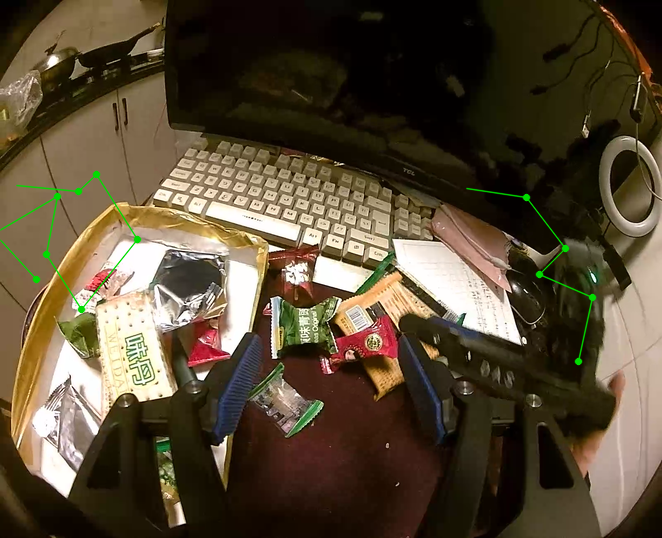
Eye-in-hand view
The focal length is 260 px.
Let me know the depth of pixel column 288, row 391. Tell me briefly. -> Around 0.17 meters.
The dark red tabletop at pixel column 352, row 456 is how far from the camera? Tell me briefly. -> 0.16 meters or so.
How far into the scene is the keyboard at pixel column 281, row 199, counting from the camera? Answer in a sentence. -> It's roughly 0.27 meters from the lens.
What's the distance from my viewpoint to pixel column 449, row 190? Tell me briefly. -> Around 0.32 meters.
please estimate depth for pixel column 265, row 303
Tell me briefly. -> About 0.22 meters from the camera.
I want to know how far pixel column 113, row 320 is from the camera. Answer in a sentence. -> It's about 0.12 meters away.
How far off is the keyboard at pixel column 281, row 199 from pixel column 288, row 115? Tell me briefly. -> roughly 0.11 meters
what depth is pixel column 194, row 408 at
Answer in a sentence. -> I'd estimate 0.06 meters.
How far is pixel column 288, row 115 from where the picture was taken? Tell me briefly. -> About 0.26 meters from the camera.
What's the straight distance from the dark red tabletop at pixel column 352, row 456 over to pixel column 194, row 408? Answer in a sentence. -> That's roughly 0.16 meters.
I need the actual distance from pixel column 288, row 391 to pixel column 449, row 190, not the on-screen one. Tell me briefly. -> Somewhere around 0.33 meters.
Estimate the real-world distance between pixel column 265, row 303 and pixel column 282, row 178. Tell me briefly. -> Roughly 0.15 meters.
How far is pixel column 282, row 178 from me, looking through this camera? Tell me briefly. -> Roughly 0.28 meters from the viewpoint.
